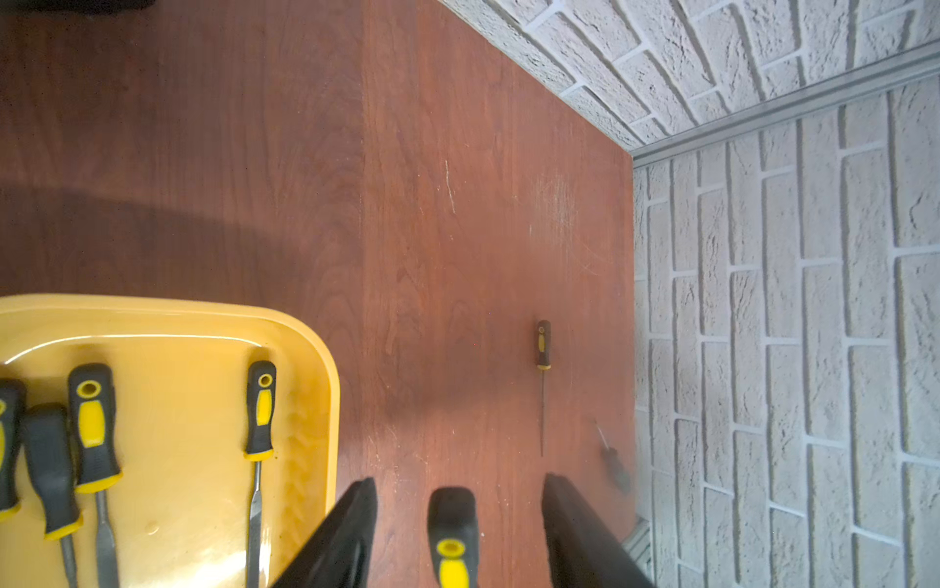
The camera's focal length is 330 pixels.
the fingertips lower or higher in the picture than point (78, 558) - higher
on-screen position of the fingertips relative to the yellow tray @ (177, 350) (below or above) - below
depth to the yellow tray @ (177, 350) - 20.3 centimetres
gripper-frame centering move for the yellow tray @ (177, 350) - 17.7 centimetres left; 2.9 centimetres down
